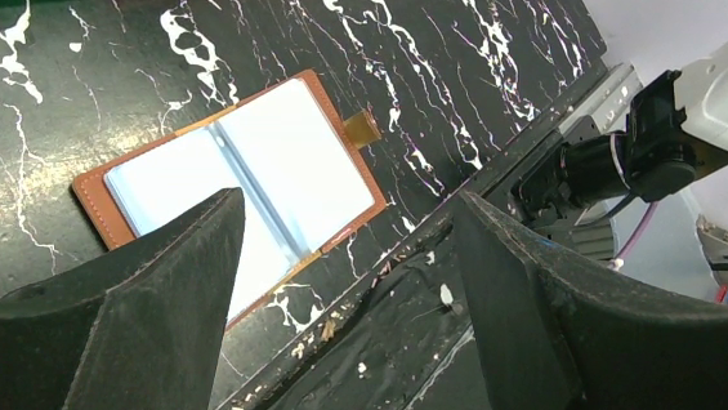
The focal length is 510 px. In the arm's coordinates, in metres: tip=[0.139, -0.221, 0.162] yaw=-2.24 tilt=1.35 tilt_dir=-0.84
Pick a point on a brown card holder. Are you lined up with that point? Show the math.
Brown card holder: pixel (89, 188)
Spot straight below the gripper: (170, 269)
Offset right in the picture ≈ -0.046 m
Offset up in the picture ≈ 0.031 m
Picture right, in the arm's axes = (cos(yaw), sin(yaw)) = (cos(-2.24), sin(-2.24)) = (-0.620, -0.784)
Picture up, in the arm's axes = (-sin(yaw), cos(yaw)) = (0.784, -0.620)
Move = offset right × picture right + offset up × picture up = -0.046 × (-0.620, -0.784) + 0.031 × (0.784, -0.620) = (0.053, 0.017) m
New position = tip + move = (0.139, -0.221) + (0.053, 0.017) = (0.192, -0.204) m
Length of the move = √(0.053² + 0.017²) = 0.056 m
Lined up (within 0.02 m)? 0.056 ≥ 0.02, so no
